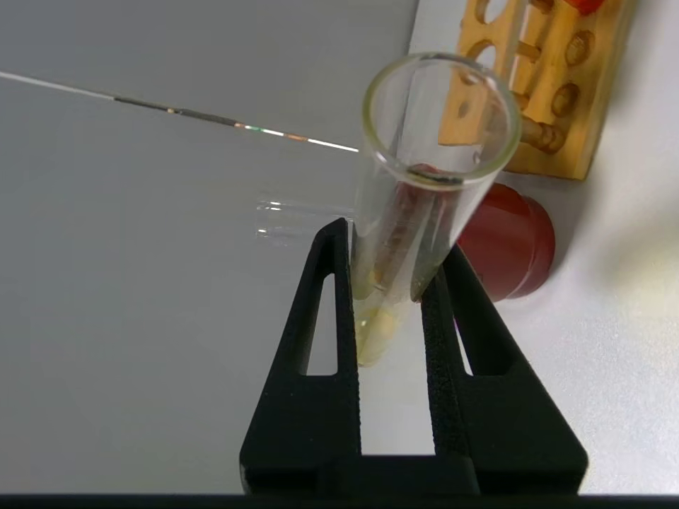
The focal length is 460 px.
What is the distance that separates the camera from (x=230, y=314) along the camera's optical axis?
0.43 m

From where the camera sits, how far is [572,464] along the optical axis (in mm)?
65

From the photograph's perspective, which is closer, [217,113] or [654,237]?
[654,237]

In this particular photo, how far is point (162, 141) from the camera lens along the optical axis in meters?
0.36

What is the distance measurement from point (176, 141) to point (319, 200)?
0.14 meters

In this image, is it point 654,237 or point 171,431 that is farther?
point 171,431

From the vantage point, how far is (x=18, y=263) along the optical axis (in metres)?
0.34

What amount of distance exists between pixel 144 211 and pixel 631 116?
1.125ft

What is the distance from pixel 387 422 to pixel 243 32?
0.36 metres

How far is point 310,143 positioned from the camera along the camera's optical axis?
0.41 meters

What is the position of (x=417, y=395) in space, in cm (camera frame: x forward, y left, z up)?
(38.4, -6.6, -11.9)

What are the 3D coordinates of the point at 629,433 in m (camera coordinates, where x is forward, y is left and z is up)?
(0.235, -0.151, -0.093)

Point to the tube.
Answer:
(421, 184)

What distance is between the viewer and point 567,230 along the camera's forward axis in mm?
273

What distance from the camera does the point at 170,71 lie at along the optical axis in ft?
1.15

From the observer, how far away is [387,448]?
0.42 m

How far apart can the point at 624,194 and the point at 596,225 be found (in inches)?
0.85

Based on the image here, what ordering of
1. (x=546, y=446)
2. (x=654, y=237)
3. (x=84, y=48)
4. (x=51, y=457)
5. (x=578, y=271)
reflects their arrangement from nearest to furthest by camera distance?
(x=546, y=446) → (x=654, y=237) → (x=578, y=271) → (x=84, y=48) → (x=51, y=457)
